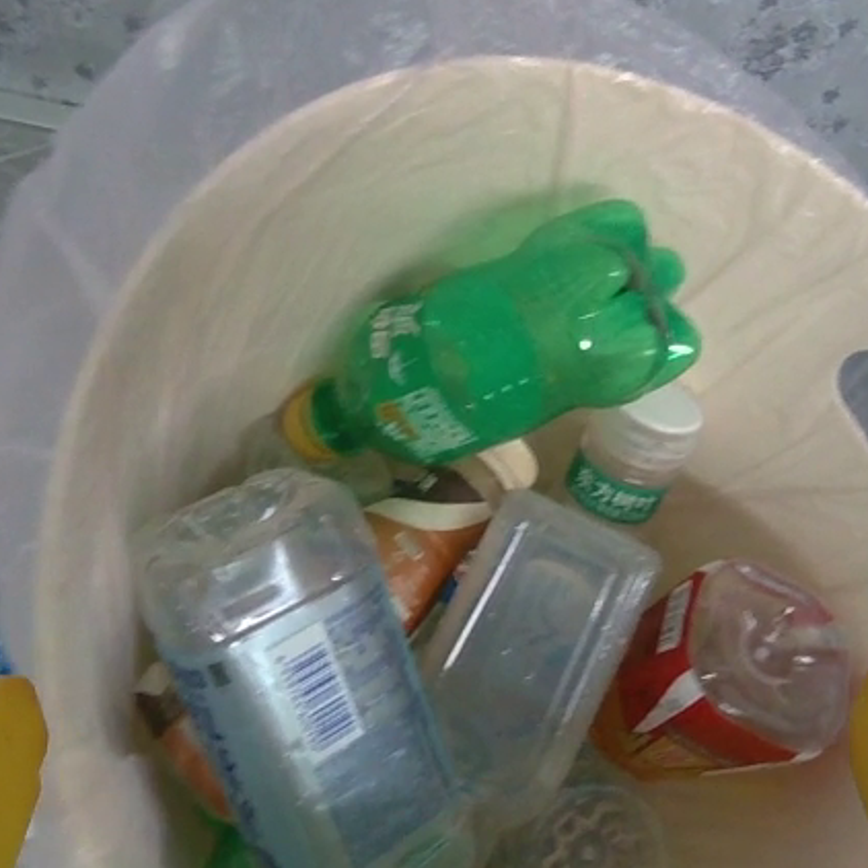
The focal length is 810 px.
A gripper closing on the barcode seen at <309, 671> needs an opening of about 13 mm.
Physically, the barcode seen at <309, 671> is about 31 mm in length.
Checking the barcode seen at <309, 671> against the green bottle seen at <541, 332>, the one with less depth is the barcode.
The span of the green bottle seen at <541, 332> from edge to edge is 58 mm.
